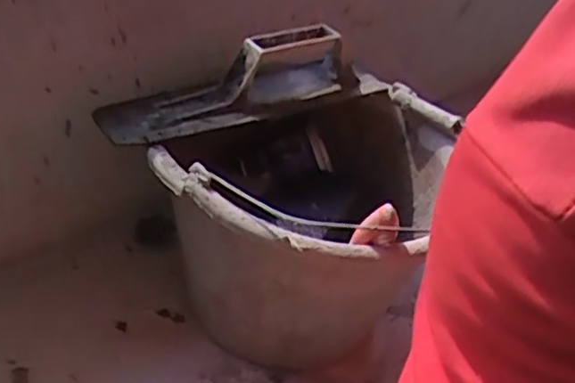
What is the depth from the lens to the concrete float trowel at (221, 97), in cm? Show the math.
Edges: (102, 133), (340, 45)
Real size across the line of sight ≈ 22.7 cm
Size in pixels = √((340 - 102)² + (133 - 45)²) = 254 px
Focal length ≈ 630 px
Depth = focal length · real size / size in pixels = 630 · 22.7 / 254 = 56.3 cm
